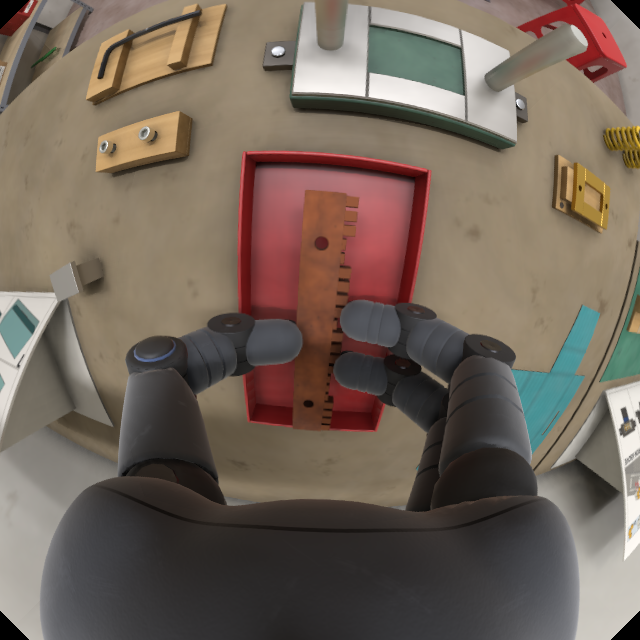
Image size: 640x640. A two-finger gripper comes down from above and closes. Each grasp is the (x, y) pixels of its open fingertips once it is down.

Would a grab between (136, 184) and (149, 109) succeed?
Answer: Yes

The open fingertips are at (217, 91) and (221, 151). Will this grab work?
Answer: No

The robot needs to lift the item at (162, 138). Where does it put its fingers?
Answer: [[140, 178], [146, 113]]

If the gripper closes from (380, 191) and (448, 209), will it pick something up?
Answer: Yes

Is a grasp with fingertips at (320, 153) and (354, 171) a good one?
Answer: No

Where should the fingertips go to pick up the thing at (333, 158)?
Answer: [[230, 237], [267, 239]]

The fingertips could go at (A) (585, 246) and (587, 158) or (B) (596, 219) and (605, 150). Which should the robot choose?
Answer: A

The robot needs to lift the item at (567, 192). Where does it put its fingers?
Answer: [[579, 233], [584, 164]]

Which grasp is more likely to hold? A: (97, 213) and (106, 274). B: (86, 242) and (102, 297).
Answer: B

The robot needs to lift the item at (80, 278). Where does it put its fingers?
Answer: [[79, 249], [93, 298]]

